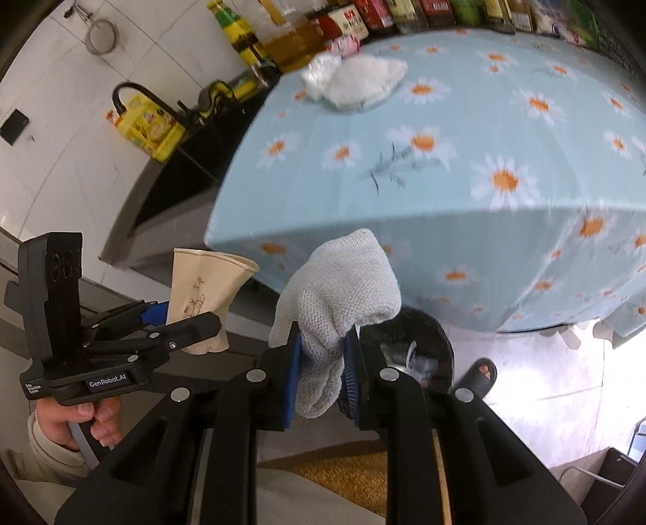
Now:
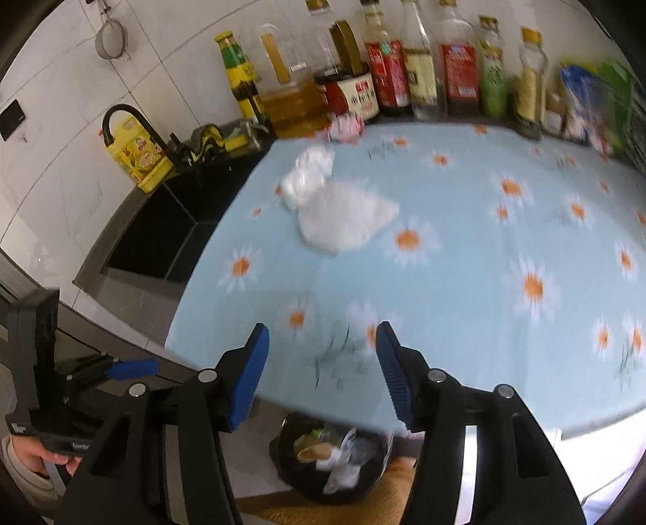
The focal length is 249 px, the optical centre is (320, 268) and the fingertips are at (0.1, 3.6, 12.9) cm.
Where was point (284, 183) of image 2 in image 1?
[304, 75]
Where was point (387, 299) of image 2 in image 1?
[419, 121]
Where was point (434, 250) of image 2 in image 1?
[446, 91]
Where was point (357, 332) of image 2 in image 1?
[401, 144]
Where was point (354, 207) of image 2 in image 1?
[369, 67]
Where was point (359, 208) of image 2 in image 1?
[374, 67]
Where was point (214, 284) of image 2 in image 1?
[252, 168]
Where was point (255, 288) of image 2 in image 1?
[296, 154]
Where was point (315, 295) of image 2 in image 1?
[354, 135]
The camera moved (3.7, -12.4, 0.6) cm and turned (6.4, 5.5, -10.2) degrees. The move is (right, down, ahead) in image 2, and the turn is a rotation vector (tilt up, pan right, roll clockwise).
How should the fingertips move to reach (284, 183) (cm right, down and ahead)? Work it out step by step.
Match in image 1: (304, 75)
Lens distortion: too large to triangulate
Depth by eye ~ 26.6 cm
Right of the camera ~ -4.0 cm
Down from the camera ~ -9.5 cm
From the fingertips = (right, down, depth) - fingertips = (-4.0, -9.5, 26.6) - (0.1, 3.6, 12.9) = (-4.1, -13.1, 13.7) cm
Would closing now pinch that exact spot? no
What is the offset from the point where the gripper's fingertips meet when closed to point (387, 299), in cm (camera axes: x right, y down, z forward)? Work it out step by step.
Match in image 1: (419, 121)
Lens distortion: too large to triangulate
Depth by eye ~ 20.3 cm
Right of the camera ~ 5.7 cm
Down from the camera ~ 2.6 cm
From the fingertips = (right, down, depth) - fingertips = (5.7, 2.6, 20.3) - (0.1, 3.6, 12.9) = (5.6, -1.0, 7.4) cm
Would closing now pinch that exact spot? no
